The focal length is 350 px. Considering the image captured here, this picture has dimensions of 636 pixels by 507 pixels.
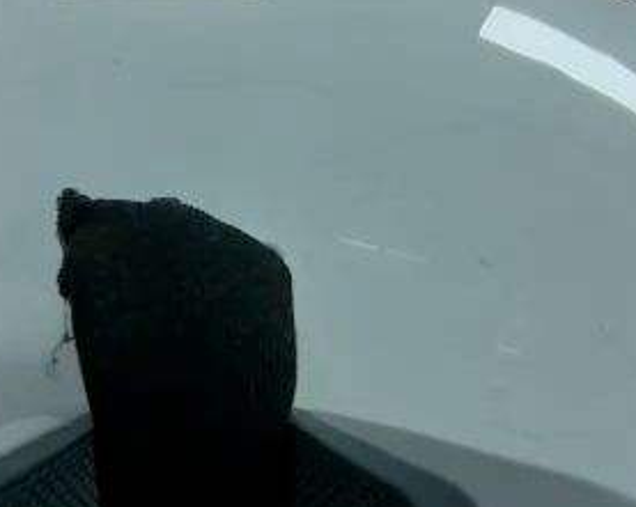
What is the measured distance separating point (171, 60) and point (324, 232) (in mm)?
810

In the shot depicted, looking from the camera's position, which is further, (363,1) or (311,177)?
(363,1)

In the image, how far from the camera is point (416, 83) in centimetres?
118.1

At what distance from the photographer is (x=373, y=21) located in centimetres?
122.2

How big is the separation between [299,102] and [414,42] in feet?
1.82

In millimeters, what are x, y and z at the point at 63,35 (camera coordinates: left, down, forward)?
(979, -909, 1001)

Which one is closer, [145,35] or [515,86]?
[145,35]

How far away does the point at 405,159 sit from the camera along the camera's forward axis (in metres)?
1.10

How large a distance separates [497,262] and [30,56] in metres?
1.88

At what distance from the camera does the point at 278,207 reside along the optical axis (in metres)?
0.99

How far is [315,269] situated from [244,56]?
779 millimetres

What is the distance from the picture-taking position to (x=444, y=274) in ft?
3.42

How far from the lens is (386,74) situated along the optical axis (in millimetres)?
1168

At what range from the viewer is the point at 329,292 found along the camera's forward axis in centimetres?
96.5

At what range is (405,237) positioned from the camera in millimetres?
1043

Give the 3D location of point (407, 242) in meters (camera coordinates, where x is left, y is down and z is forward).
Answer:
(-0.263, -0.033, 1.041)

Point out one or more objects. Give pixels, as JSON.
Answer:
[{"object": "eraser", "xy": [177, 391]}]
